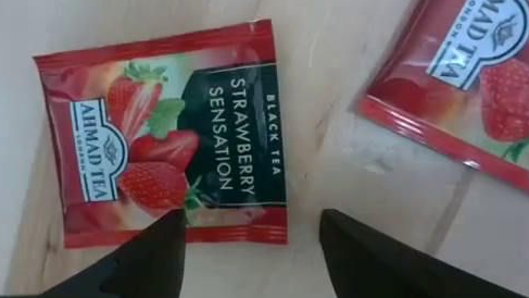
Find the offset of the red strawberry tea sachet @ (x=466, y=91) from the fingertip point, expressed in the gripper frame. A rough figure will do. 5 cm right, 4 cm up, 1 cm back
